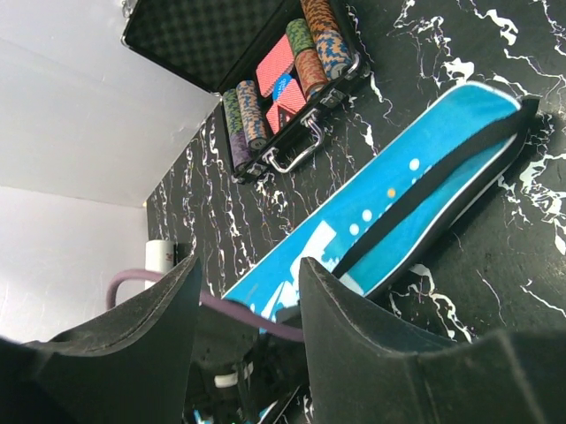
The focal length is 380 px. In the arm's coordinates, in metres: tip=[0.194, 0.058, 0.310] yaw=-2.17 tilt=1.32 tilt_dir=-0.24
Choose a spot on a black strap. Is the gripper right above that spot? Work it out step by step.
Black strap: pixel (511, 125)
Going straight down, the gripper lands at: (542, 295)
Gap right in the image ≈ 0.016 m, ignoring height (the point only appears left of the landing spot because of the viewpoint)
Gap up in the image ≈ 0.137 m
Image right, in the arm's axes = (cos(yaw), sin(yaw)) = (cos(-2.17), sin(-2.17)) = (-0.564, -0.826)
Image up, in the arm's axes = (-sin(yaw), cos(yaw)) = (0.826, -0.564)
Move = gap right × image right + gap up × image up = 0.016 × (-0.564, -0.826) + 0.137 × (0.826, -0.564) = (0.104, -0.090) m
New position = tip + move = (0.194, 0.058) + (0.104, -0.090) = (0.298, -0.032) m
Length of the move = √(0.104² + (-0.090)²) = 0.138 m
Lined up (within 0.02 m)? 0.138 ≥ 0.02, so no
